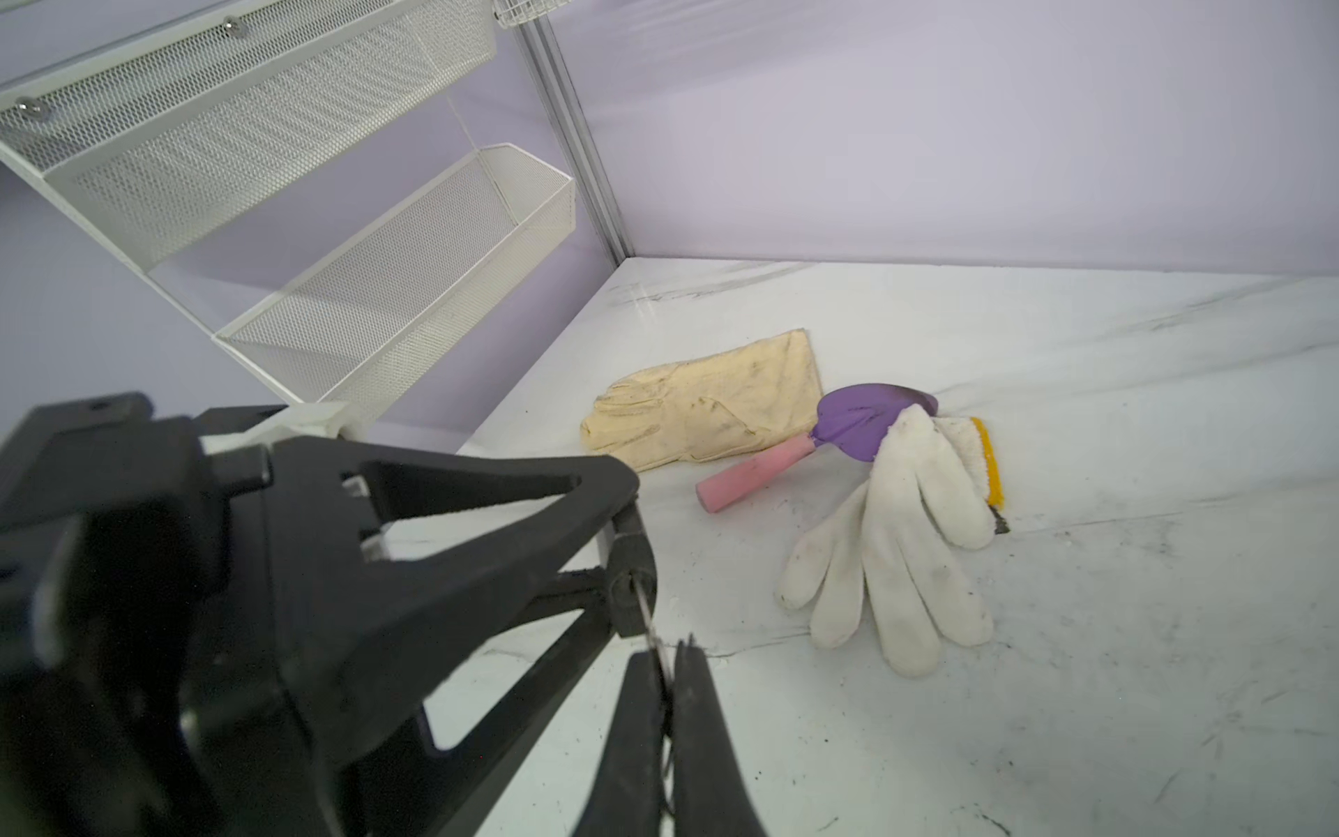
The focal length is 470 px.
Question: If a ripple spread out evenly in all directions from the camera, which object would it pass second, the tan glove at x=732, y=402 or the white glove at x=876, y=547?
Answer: the tan glove

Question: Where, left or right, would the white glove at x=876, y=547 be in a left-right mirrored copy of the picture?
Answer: left

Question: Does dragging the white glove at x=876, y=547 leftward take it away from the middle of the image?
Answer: no

